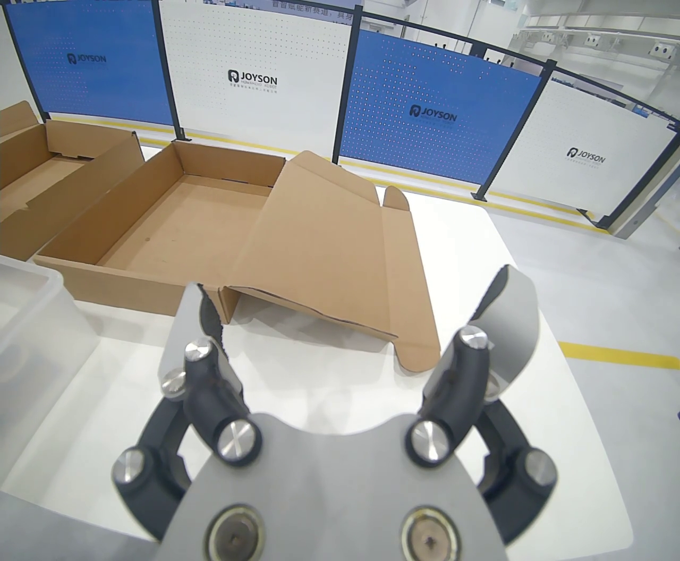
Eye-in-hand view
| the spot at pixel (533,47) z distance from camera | 2.39 m. |
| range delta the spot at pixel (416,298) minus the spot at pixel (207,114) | -1.84 m. |
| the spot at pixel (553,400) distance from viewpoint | 0.30 m. |
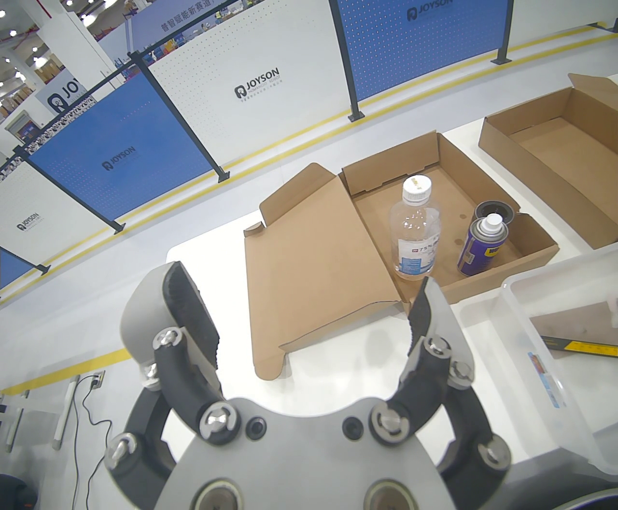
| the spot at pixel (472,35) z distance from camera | 1.79 m. |
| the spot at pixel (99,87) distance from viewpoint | 1.66 m. |
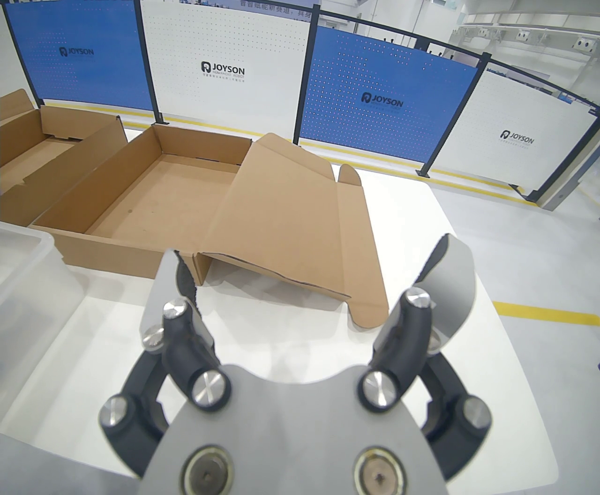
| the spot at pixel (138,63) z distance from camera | 1.97 m. |
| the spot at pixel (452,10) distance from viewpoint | 2.18 m. |
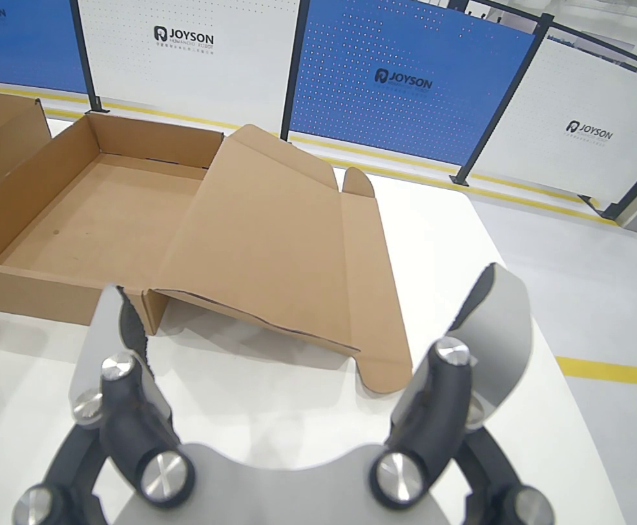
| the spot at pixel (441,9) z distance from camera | 1.86 m. |
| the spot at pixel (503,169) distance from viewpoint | 2.56 m. |
